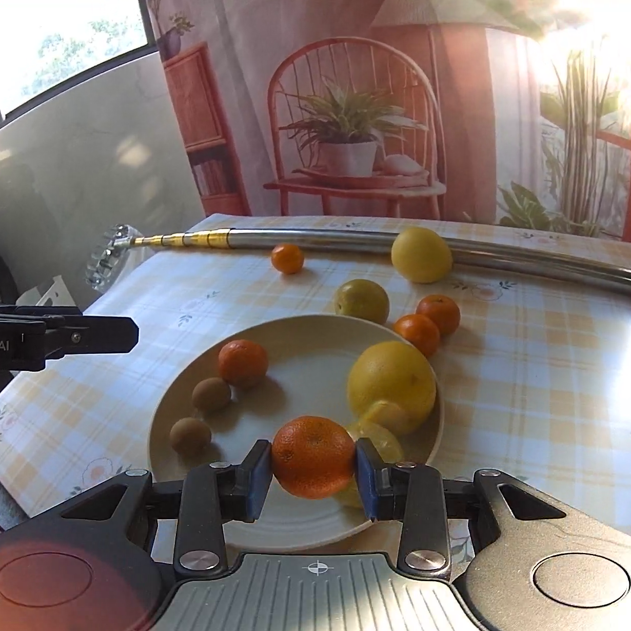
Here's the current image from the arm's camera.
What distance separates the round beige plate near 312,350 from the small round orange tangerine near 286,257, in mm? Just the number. 157
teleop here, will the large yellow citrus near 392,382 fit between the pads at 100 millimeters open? Yes
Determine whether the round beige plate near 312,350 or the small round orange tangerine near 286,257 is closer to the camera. round beige plate
